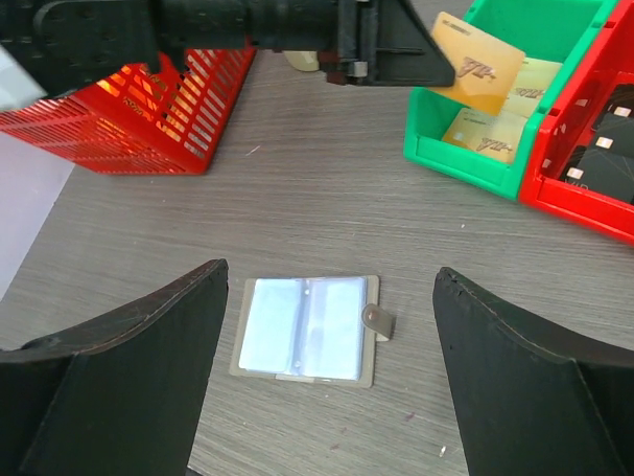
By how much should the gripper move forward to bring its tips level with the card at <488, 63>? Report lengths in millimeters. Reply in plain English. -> The forward offset of the card at <488, 63> from the gripper's fingertips along the approach axis is 215 millimeters.
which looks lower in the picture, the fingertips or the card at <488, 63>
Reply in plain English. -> In the picture, the fingertips appear lower than the card at <488, 63>.
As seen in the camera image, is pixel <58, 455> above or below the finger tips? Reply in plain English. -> Pixel <58, 455> appears below the finger tips in the camera image.
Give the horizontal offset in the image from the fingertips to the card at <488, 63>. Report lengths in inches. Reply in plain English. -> The arm's lateral step to align the jaws with the card at <488, 63> is 4.7 inches to the right.
